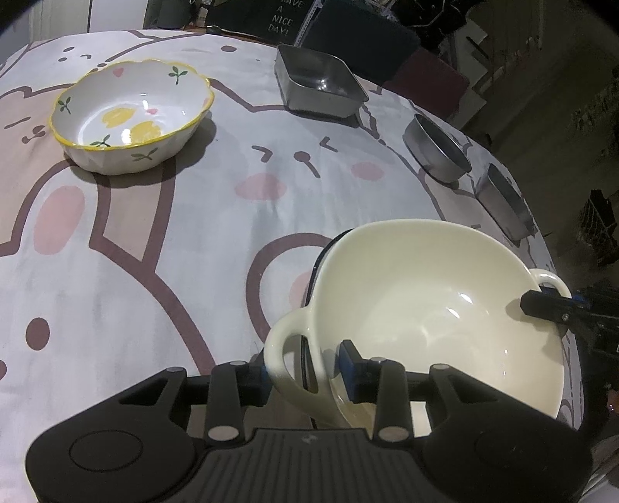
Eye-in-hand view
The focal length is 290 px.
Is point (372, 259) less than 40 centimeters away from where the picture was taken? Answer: Yes
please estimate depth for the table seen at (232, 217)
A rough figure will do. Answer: Its depth is about 21 centimeters.
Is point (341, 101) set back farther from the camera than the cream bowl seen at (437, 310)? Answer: Yes
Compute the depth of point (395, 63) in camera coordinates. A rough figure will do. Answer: 84 centimeters, roughly.
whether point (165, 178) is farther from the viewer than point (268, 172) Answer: No
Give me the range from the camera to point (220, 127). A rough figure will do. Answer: 24 centimeters.
